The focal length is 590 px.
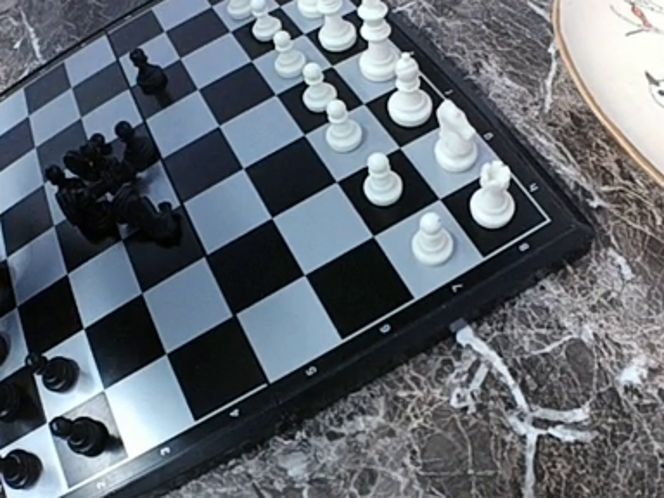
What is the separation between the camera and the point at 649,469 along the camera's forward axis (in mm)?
191

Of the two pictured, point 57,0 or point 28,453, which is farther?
point 57,0

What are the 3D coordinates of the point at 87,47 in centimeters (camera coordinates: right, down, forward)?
(-15.3, -12.9, 34.0)

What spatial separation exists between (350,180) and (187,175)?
7.7cm

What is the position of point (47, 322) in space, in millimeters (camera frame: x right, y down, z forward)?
(-130, 32, 249)

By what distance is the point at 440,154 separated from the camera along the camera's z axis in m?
0.245

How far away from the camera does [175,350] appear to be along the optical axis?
0.231m

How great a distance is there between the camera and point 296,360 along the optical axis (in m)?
0.220

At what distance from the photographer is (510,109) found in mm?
276

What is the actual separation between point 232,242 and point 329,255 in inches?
1.68

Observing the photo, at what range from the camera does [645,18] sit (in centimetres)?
27.7

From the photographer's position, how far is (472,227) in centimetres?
23.2

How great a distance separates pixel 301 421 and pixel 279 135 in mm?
130

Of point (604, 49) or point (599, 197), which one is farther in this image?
point (604, 49)

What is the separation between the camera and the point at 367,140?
0.261m

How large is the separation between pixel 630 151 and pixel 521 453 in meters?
0.130

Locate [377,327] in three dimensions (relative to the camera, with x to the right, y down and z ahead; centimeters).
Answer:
(1.7, 2.9, 22.0)

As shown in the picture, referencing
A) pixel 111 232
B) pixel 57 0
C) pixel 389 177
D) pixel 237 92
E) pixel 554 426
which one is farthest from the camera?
pixel 57 0

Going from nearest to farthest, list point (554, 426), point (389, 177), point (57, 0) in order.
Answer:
point (554, 426) → point (389, 177) → point (57, 0)

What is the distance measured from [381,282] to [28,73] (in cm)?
27.7

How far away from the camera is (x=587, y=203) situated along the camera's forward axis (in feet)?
0.807

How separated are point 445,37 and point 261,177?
0.433 ft

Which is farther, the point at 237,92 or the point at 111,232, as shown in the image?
the point at 237,92
